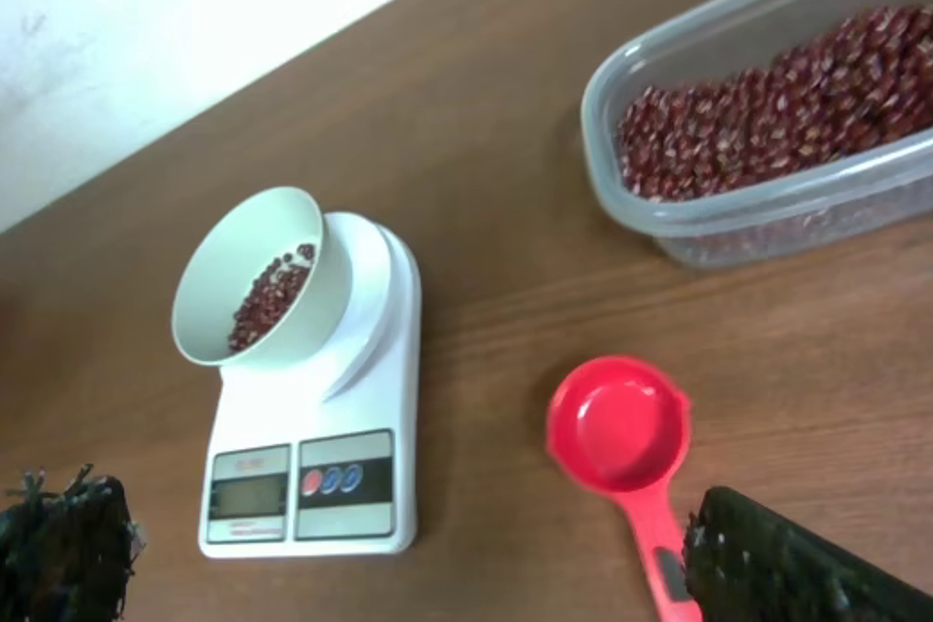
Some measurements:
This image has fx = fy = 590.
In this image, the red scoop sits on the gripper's right.
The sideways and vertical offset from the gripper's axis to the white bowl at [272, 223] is 0.100 meters to the left and 0.047 meters down.
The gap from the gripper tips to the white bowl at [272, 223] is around 0.326 meters.
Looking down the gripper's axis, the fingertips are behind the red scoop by 0.149 meters.
